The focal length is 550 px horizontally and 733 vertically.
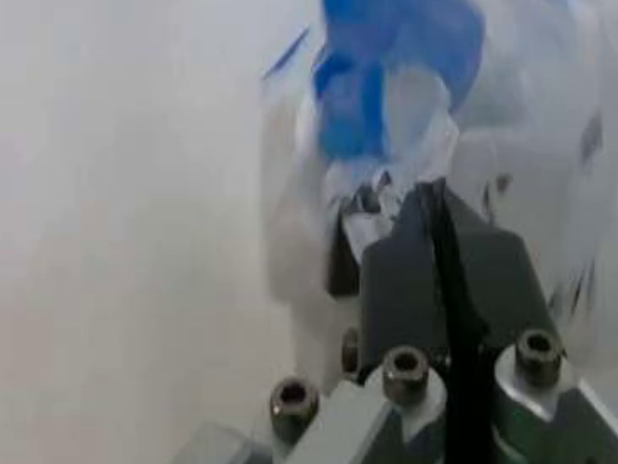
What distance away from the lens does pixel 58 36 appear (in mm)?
613

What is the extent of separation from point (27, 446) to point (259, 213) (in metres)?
0.424

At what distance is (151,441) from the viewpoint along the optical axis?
67.2 cm

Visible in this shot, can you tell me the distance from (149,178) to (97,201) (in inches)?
2.92

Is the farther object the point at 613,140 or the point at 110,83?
the point at 110,83

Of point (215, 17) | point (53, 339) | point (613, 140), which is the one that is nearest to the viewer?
point (613, 140)

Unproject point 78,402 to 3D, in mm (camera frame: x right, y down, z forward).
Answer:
(-279, 156, 703)

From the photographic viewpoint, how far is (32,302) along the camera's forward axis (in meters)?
0.699

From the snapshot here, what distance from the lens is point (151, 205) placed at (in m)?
0.610

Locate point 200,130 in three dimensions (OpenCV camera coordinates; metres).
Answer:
(-0.110, -0.077, 0.571)

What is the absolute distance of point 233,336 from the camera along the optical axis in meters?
0.601

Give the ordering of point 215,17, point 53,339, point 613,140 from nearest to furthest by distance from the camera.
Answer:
1. point 613,140
2. point 215,17
3. point 53,339

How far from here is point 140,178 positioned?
608mm

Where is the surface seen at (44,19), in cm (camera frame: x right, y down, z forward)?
(-28.1, -17.1, 61.6)

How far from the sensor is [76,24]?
23.69 inches

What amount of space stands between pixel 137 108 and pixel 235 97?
115 millimetres

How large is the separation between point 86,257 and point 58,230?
0.139 feet

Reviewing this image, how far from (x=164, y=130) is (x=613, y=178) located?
0.434 m

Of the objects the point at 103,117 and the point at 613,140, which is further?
the point at 103,117

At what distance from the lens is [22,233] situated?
2.246 ft

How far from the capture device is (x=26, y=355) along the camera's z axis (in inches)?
28.36

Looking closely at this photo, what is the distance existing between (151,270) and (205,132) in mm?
140
